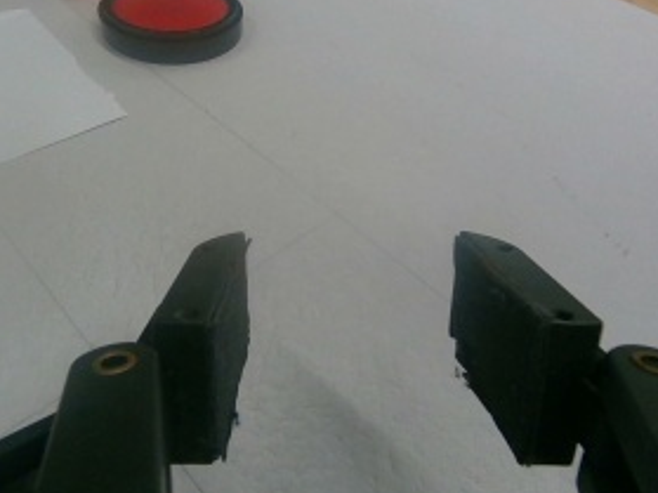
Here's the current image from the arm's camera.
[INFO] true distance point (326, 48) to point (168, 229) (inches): 5.6
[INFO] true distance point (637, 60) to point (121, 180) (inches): 11.2
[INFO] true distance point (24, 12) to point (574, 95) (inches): 11.0
